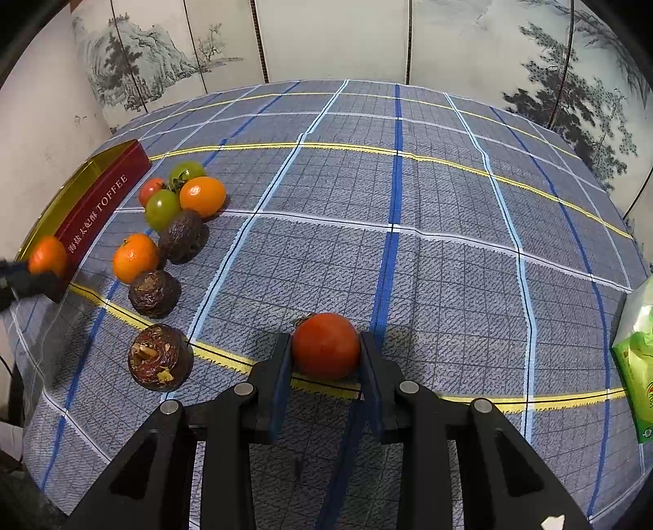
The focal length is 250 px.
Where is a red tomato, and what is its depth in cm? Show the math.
Position in the image: (325, 341)
Endpoints: (292, 346), (359, 346)
Size in the image = 359 − 292 = 67 px
True size ≈ 3.0 cm
Distance = focal length × true size ÷ size in the image = 250 × 3.0 ÷ 67 = 11.2 cm
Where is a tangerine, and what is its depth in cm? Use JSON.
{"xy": [137, 256], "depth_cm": 13.9}
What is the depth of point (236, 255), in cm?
16.5
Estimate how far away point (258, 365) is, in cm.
9.1
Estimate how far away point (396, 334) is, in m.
0.127
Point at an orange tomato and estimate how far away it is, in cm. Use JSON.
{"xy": [203, 194], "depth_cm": 16.9}
